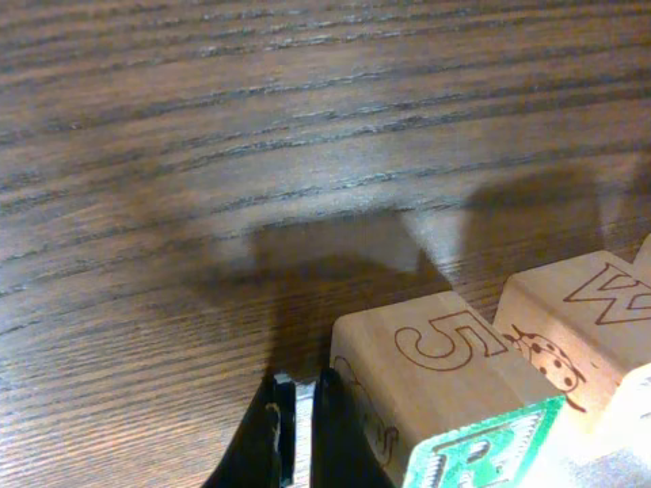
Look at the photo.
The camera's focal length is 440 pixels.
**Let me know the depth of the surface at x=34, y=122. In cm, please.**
About 5.4 cm.

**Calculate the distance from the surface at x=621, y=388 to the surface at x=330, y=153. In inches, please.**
About 2.7 in.

